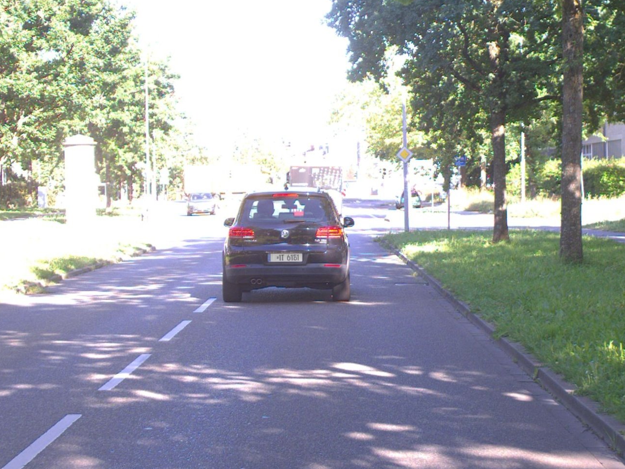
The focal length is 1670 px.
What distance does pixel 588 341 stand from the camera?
1491 centimetres

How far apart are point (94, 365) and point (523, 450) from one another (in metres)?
6.06

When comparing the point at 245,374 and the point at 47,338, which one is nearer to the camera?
the point at 245,374

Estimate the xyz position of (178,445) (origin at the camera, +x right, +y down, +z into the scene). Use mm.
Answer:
(-817, 1280, 10212)

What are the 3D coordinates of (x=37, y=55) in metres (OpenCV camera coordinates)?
(-8.01, -5.18, 48.73)

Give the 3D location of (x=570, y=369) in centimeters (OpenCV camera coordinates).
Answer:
(208, 108, 1338)

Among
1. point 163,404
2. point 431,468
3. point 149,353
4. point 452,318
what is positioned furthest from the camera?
point 452,318

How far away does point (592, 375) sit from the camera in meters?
12.6

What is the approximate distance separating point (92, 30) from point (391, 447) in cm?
4228

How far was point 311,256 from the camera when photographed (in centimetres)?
2303

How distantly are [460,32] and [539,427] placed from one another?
86.4ft

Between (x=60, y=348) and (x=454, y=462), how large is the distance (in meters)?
8.08

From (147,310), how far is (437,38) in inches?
693

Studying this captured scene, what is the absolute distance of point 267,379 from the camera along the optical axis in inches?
544

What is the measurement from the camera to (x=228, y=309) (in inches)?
875

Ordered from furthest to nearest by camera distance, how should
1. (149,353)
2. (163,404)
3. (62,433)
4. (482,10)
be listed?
(482,10) → (149,353) → (163,404) → (62,433)

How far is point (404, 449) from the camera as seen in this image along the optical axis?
10.1m

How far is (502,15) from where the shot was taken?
38.4m

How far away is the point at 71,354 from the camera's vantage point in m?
16.3

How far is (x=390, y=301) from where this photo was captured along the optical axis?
23892 mm

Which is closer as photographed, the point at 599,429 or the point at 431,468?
the point at 431,468

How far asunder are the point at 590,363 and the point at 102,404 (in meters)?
3.85

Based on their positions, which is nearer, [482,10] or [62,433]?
[62,433]
